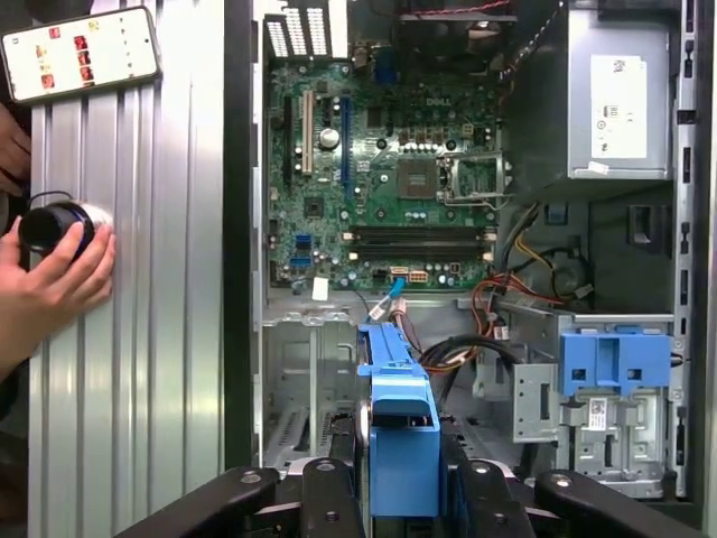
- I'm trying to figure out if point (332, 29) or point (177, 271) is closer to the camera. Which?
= point (332, 29)
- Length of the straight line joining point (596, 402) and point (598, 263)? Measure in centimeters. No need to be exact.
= 18
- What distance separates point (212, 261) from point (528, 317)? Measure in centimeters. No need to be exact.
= 33
